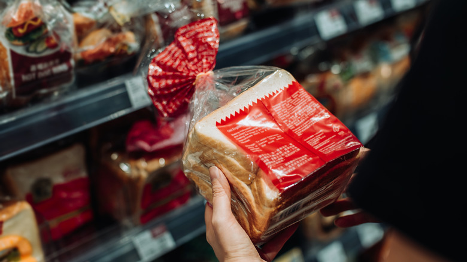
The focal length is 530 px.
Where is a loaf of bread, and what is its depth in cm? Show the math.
Position in the image: (255, 176)
Edges: (187, 138), (345, 183)
Apparent span = √((345 - 187)² + (183 - 138)²) = 164 px
True span ≈ 17.0 cm
Distance from the camera = focal length × true span / apparent span = 530 × 17.0 / 164 = 54.9 cm
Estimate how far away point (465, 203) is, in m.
0.42
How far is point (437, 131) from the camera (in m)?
0.42
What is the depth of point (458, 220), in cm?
41.8
